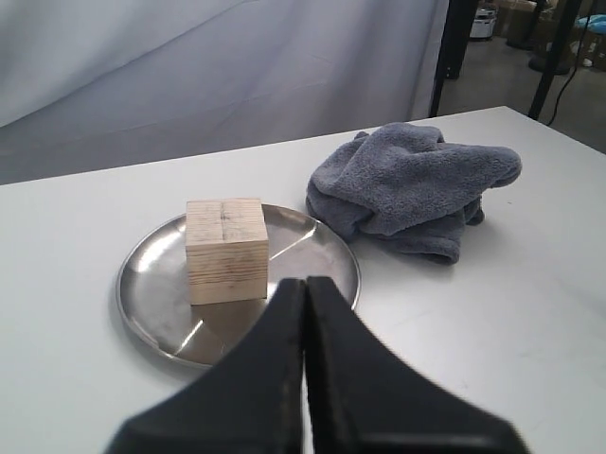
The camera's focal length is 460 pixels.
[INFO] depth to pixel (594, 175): 778 millimeters.
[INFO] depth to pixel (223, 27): 1138 millimeters.
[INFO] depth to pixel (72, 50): 1012 millimeters.
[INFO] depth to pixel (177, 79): 1152 millimeters.
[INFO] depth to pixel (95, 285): 509 millimeters.
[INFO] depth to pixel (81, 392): 404 millimeters.
